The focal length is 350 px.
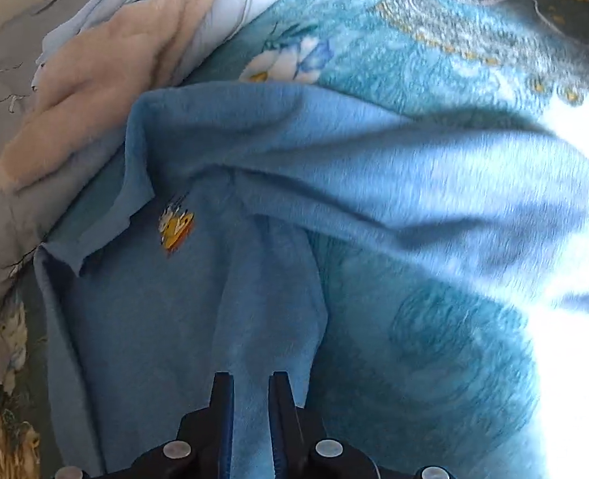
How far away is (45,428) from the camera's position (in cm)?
30.5

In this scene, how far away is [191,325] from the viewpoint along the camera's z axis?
252 millimetres

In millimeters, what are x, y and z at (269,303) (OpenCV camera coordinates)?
(-15, 40, 216)

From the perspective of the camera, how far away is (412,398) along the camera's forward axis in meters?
0.171

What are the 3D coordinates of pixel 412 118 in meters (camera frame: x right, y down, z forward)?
(0.082, -0.085, 0.223)

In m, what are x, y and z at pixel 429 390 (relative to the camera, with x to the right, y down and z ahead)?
(0.077, 0.079, 0.168)

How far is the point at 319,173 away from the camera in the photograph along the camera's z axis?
0.711 ft

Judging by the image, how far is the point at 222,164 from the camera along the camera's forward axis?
10.01 inches

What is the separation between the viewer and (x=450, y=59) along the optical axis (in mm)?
221

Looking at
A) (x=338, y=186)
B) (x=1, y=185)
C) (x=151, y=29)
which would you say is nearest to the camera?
(x=338, y=186)

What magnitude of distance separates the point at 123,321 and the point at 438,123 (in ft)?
1.007

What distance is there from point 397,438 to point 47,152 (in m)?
0.419

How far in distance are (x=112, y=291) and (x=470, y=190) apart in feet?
1.042

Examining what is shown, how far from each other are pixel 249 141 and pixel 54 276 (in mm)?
284

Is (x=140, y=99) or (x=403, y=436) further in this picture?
(x=140, y=99)

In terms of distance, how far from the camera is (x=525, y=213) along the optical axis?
6.83 inches

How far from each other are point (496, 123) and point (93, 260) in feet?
1.288

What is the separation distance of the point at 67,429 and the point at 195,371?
200 mm

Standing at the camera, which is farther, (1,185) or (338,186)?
(1,185)

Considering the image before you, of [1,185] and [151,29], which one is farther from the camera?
[1,185]

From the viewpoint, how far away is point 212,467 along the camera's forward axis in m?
0.066

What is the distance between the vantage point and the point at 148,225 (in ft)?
1.012

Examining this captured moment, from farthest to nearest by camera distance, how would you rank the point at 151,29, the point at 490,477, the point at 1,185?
the point at 1,185 > the point at 151,29 > the point at 490,477
